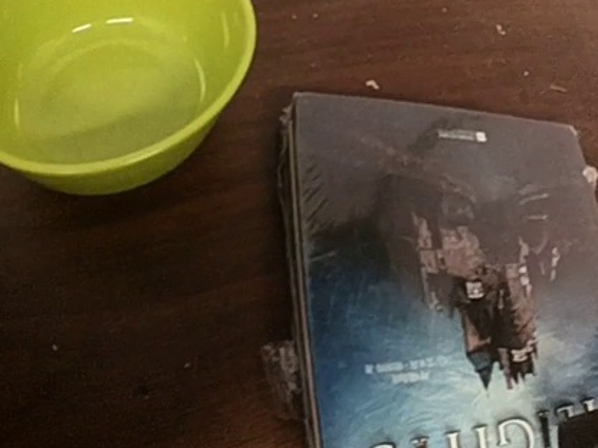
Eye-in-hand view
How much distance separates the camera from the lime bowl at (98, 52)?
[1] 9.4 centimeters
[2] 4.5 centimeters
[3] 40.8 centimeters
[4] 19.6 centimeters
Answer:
4
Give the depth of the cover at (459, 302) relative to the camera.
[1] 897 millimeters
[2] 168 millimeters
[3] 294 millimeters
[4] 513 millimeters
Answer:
2
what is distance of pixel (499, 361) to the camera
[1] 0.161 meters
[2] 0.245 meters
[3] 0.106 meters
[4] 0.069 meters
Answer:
1
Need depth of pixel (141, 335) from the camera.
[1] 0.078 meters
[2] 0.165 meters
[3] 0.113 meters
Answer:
2
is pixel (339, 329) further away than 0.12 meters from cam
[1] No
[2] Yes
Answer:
2
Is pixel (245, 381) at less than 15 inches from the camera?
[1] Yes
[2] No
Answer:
1
